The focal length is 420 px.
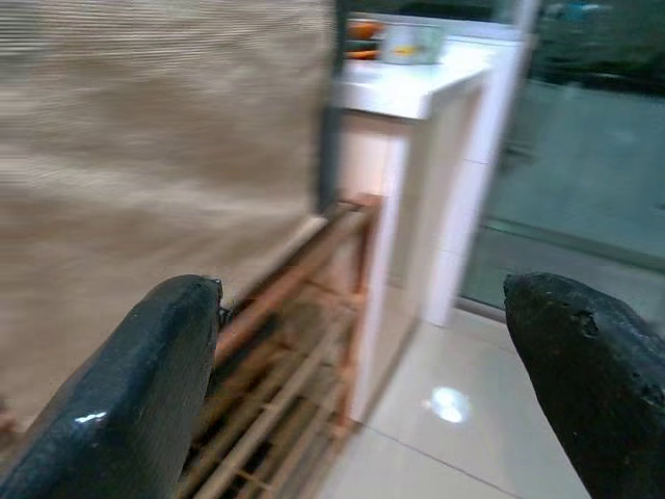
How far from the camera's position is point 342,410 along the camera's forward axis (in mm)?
857

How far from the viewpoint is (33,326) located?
22.4cm

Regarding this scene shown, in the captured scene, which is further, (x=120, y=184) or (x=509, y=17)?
(x=509, y=17)

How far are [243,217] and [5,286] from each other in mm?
178

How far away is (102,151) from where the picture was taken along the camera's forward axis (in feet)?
0.729

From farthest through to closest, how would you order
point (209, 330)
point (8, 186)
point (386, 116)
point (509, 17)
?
point (509, 17)
point (386, 116)
point (8, 186)
point (209, 330)

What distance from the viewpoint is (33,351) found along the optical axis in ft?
0.750

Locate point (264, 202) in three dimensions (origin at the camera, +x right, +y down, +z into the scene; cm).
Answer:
(-6.1, -4.0, 37.8)

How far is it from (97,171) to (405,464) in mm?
877

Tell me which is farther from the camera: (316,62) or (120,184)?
(316,62)

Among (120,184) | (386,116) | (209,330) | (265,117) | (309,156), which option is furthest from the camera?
(386,116)

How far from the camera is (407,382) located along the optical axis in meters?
1.042

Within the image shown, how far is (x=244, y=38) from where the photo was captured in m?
0.291

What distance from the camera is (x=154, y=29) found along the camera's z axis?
23.1 cm

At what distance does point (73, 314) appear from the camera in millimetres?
239

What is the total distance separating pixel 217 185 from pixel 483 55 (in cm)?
81.2

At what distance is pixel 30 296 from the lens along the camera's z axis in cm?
21.6

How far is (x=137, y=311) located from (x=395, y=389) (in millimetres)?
1018

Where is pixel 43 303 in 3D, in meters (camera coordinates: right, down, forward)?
(-0.154, 0.030, 0.223)

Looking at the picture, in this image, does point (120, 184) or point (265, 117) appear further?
point (265, 117)

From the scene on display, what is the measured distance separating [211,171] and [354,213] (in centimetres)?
31.8

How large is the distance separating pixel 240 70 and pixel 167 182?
0.320 ft

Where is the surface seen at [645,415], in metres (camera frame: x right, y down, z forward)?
(0.045, 0.024, 0.060)
